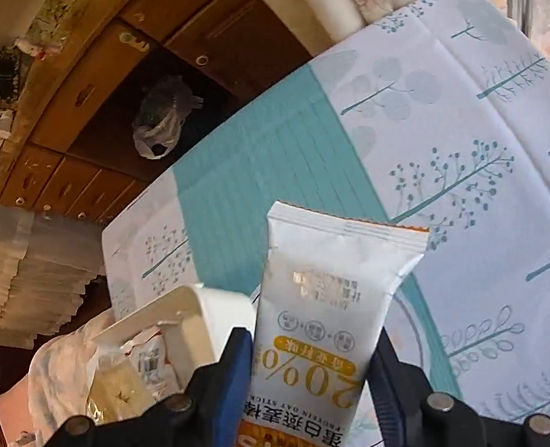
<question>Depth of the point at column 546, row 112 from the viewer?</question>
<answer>approximately 9.2 inches</answer>
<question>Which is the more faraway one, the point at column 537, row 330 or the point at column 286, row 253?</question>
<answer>the point at column 537, row 330</answer>
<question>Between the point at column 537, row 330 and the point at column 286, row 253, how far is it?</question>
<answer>approximately 9.5 inches</answer>
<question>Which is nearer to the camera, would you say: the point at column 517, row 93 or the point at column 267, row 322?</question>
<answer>the point at column 267, row 322</answer>
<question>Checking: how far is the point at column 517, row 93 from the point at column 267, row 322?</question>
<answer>approximately 12.1 inches</answer>
